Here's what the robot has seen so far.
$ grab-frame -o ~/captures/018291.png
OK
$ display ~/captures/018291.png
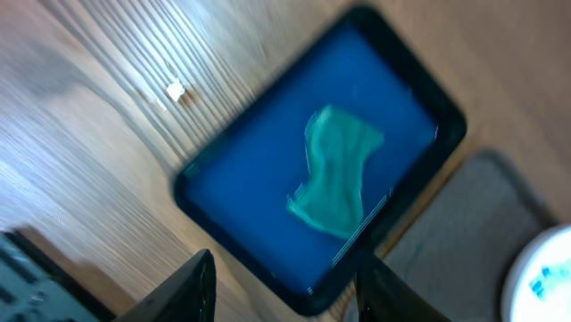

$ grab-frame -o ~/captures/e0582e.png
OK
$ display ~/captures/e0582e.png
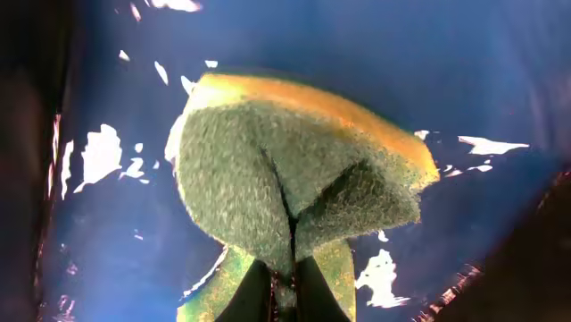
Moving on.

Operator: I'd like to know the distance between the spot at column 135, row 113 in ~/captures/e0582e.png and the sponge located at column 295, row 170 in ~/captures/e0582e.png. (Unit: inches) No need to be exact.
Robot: 2 inches
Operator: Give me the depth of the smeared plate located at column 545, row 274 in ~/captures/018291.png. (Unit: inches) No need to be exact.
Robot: 14 inches
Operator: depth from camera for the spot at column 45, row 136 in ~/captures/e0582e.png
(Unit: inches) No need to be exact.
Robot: 4 inches
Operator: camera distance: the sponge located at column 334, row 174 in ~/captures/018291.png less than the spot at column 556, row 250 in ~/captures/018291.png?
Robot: yes
